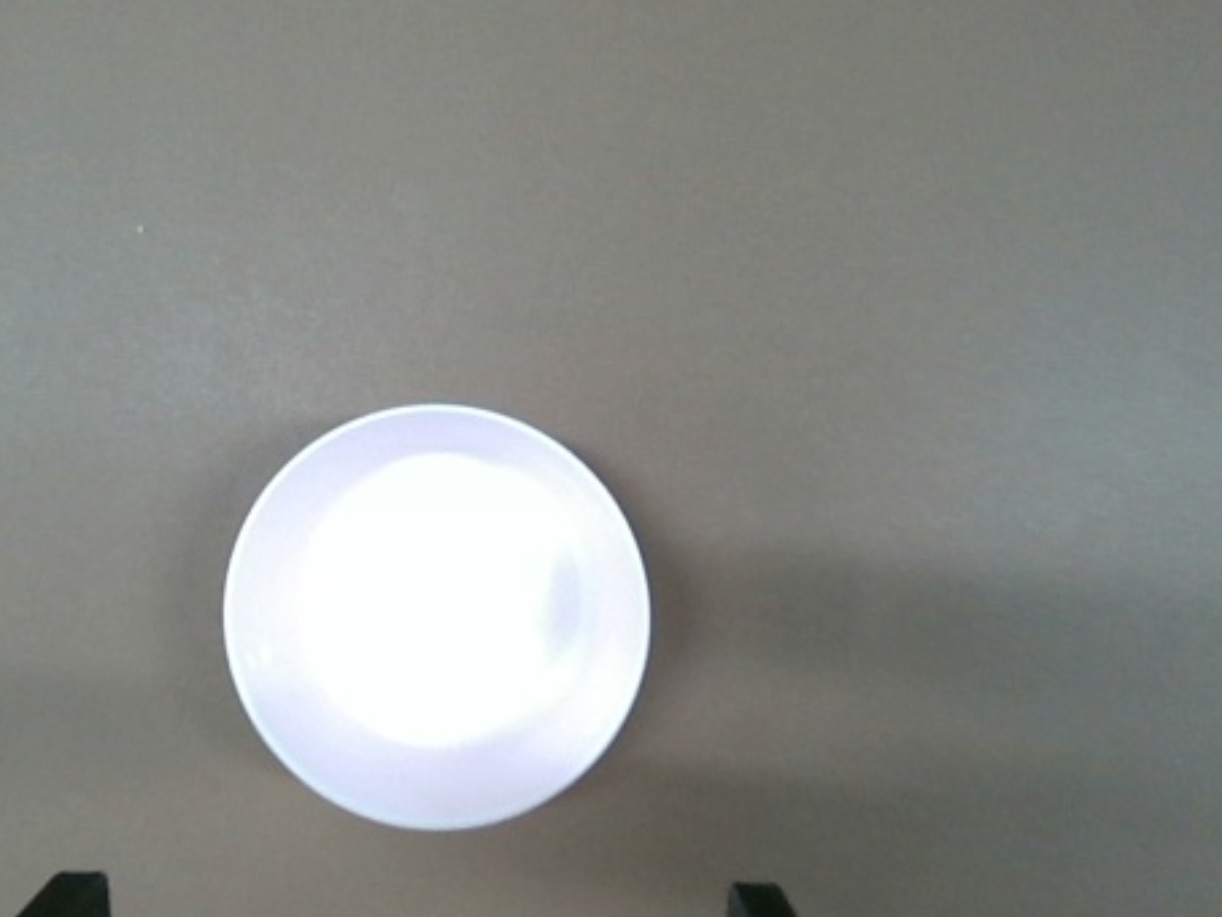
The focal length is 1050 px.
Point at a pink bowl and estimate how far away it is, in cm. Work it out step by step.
Location: (438, 616)
Edges: (222, 617), (651, 617)
Apparent size = 651 - 222 = 429 px
True size ≈ 12.3 cm
Distance = focal length × true size / apparent size = 1050 × 12.3 / 429 = 30.1 cm
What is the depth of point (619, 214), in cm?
32.6
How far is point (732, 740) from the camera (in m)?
0.337
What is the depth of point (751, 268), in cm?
32.6
